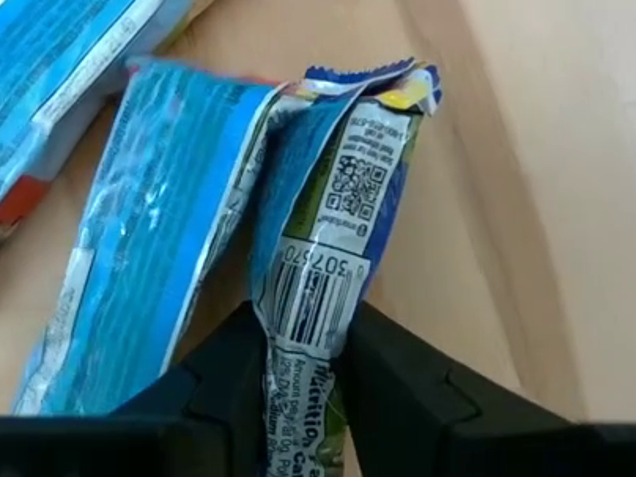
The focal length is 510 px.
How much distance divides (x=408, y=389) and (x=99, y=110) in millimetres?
91

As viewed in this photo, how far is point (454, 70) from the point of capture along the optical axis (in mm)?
124

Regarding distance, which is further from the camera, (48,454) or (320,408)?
(320,408)

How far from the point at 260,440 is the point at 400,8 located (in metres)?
0.101

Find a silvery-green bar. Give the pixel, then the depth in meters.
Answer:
(331,254), 0.090 meters

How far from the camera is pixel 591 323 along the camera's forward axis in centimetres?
12.2

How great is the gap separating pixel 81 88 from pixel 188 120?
2.5cm

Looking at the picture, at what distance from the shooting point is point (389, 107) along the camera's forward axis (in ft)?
0.301

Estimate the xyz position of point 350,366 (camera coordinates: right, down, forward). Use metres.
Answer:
(0.005, 0.022, 0.091)

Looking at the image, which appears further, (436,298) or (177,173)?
(436,298)

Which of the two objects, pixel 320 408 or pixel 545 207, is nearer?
pixel 320 408

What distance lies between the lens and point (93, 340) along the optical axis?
0.308ft

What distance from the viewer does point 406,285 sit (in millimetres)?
120

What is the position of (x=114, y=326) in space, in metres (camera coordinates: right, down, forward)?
(-0.039, 0.017, 0.094)

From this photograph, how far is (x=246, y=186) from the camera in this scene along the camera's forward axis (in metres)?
0.097

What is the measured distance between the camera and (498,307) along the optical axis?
121 mm

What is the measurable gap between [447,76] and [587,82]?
32mm

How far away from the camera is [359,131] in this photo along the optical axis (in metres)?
0.091
